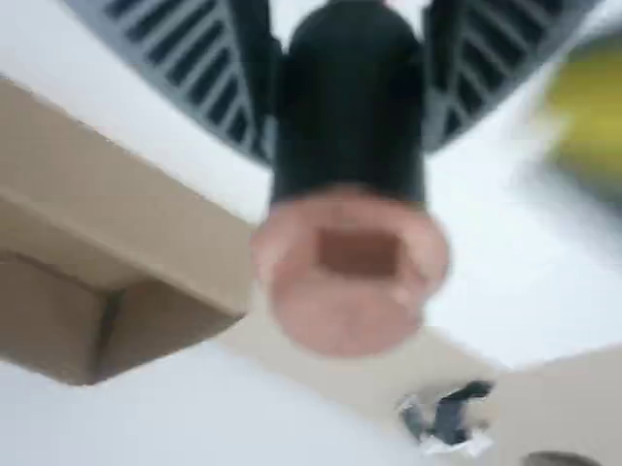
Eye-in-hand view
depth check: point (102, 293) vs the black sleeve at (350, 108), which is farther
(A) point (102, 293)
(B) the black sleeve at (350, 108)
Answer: A
